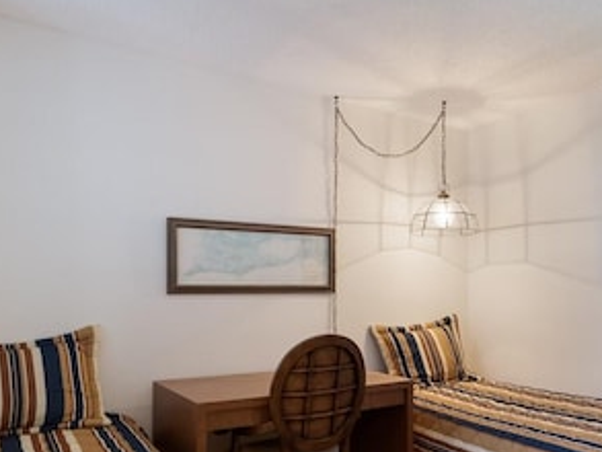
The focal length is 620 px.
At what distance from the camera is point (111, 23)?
2882mm

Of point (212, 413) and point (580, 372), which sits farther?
point (580, 372)

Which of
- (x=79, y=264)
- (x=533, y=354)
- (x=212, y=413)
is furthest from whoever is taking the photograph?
(x=533, y=354)

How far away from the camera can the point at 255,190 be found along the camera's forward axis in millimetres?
3345

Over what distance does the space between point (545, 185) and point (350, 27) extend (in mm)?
1552

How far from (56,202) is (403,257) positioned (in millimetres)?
1931

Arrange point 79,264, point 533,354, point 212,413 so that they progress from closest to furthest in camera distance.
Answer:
1. point 212,413
2. point 79,264
3. point 533,354

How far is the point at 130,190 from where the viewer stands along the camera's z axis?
3052 mm

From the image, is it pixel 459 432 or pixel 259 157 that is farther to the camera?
pixel 259 157

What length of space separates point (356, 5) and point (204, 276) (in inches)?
57.1

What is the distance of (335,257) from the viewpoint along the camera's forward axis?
138 inches

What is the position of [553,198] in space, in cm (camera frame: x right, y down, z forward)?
(146, -16, 346)

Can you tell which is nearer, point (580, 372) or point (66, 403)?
point (66, 403)

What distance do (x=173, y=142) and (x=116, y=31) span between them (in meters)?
0.53

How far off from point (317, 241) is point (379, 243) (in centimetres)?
44

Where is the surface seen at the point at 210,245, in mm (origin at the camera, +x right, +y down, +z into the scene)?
(-435, 112, 3188)

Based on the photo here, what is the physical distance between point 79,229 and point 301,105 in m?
1.34

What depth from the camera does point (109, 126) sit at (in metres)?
3.05

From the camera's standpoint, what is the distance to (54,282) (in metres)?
2.84

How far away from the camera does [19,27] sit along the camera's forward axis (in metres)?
2.93

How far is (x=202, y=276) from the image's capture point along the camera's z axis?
3152mm

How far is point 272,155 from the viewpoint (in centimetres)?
341

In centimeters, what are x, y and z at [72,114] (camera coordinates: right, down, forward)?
(-99, -48, 298)
